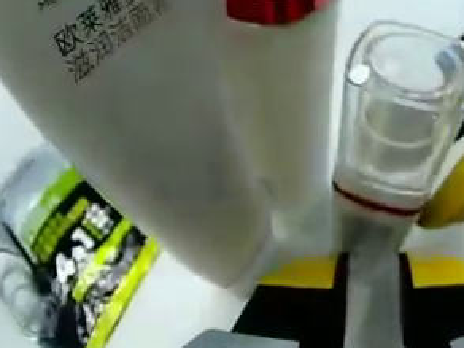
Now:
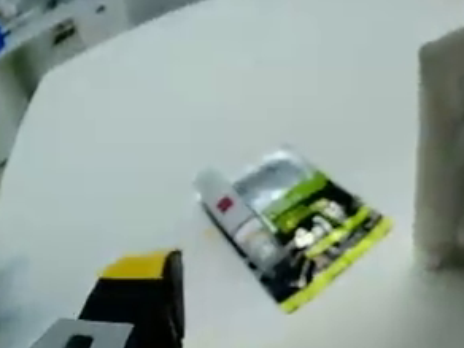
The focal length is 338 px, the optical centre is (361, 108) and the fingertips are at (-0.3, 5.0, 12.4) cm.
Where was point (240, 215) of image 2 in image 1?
out of view
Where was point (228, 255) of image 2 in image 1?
out of view
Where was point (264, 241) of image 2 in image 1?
[17, 285]
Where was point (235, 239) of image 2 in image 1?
out of view
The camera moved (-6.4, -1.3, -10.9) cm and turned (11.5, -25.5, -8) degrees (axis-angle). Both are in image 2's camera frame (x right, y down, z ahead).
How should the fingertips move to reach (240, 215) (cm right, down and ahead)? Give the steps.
Match in image 1: out of view, so can't triangulate
Estimated depth: about 25.4 cm
Right of the camera: about -9.8 cm
Down from the camera: about 8.7 cm
From the fingertips = (right, down, depth) - fingertips = (-9.8, 8.7, 25.4) - (-0.3, 5.0, 12.4) = (-9.5, 3.7, 13.0) cm
Between the fingers? no
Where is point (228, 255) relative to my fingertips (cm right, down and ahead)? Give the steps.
Match in image 1: out of view, so can't triangulate
Estimated depth: about 25.6 cm
Right of the camera: about -11.5 cm
Down from the camera: about 12.6 cm
From the fingertips = (right, down, depth) - fingertips = (-11.5, 12.6, 25.6) - (-0.3, 5.0, 12.4) = (-11.2, 7.6, 13.2) cm
Between the fingers? no
